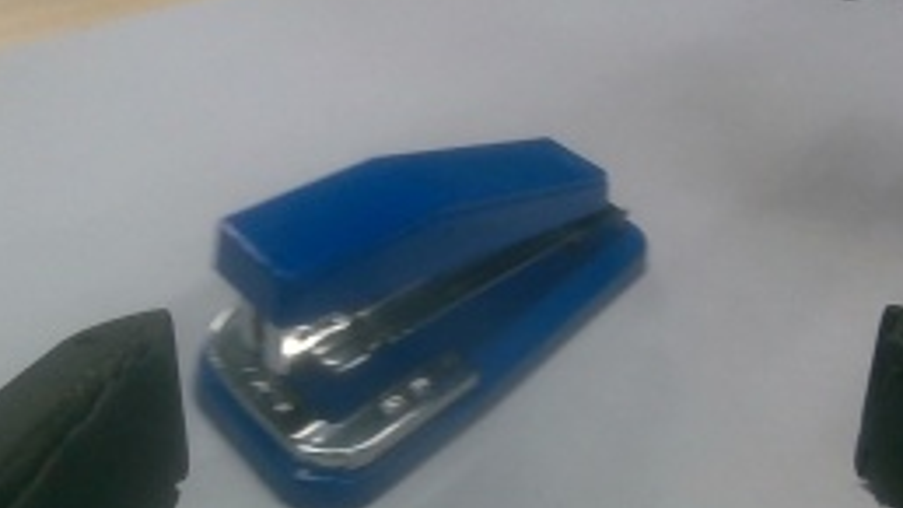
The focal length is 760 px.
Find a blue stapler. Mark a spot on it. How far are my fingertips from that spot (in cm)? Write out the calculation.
Where the fingertips would meet: at (506, 345), depth: about 11.4 cm
Blue stapler: at (418, 271), depth: about 16.5 cm
Forward = object depth - fingertip depth = 16.5 - 11.4 = 5.1 cm
Right of the fingertips: about -1.5 cm
Down from the fingertips: about -1.3 cm
Distance = sqrt(forward^2 + right^2 + down^2) = sqrt(5.1^2 + (-1.5)^2 + (-1.3)^2) = 5.5 cm
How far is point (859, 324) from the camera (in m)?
0.233
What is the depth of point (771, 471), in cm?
19.0
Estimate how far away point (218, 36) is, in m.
0.310
